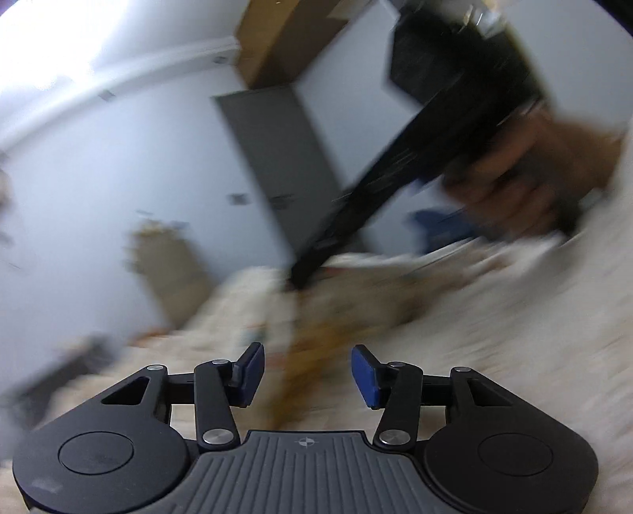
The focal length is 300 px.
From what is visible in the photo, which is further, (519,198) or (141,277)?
(141,277)

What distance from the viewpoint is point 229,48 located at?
196.1 centimetres

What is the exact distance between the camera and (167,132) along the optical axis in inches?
79.24

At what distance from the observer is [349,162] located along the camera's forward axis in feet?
8.08

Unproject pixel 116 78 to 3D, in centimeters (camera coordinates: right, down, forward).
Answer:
(-155.6, -165.9, 158.2)

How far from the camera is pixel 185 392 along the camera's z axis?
0.09 metres

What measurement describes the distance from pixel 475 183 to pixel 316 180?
2607 mm

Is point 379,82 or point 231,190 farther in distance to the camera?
point 231,190

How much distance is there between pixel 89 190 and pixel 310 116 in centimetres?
207.1

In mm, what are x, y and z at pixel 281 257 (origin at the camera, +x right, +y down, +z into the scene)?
(-230, -214, 2463)

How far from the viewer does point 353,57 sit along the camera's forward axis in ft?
5.82

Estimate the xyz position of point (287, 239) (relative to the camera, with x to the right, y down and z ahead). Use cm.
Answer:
(-18.0, -36.9, 248.1)

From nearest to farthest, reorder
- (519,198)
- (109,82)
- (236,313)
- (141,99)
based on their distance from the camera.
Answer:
(519,198)
(236,313)
(109,82)
(141,99)

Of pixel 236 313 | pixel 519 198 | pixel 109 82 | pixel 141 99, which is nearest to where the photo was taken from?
pixel 519 198

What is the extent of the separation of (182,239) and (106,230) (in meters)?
0.75

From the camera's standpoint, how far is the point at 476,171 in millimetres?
137

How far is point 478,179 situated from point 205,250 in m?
2.23

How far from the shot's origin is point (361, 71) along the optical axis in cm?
180.3

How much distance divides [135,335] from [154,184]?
1155 mm

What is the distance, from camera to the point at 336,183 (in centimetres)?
268.7

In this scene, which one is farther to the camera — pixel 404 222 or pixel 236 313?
pixel 404 222

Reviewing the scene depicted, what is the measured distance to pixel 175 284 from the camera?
5.509 feet

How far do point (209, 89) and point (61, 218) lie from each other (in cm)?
167.6
